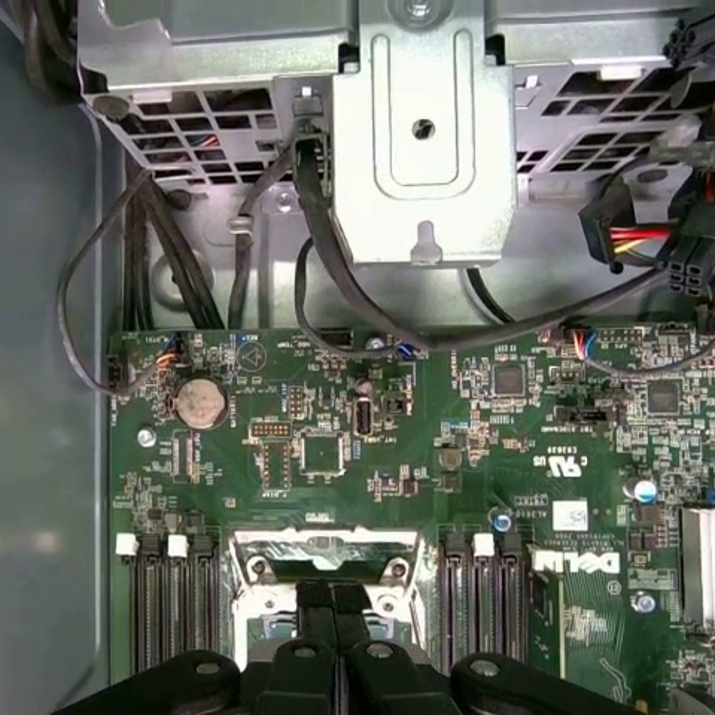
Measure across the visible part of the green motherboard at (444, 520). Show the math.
Physical size ≈ 22.7 cm
Endpoints: (110, 519), (684, 522)
Size in the image = √((684 - 110)² + (522 - 519)²) = 574 px
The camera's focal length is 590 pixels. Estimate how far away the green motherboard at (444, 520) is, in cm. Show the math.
Distance from the camera = focal length · physical size / size in the image = 590 · 22.7 / 574 = 23.3 cm
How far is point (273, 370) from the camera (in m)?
0.241
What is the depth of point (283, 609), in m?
0.231
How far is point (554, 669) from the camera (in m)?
0.200
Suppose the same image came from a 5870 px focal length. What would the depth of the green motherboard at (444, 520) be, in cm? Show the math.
Distance from the camera = focal length · physical size / size in the image = 5870 · 22.7 / 574 = 232.1 cm
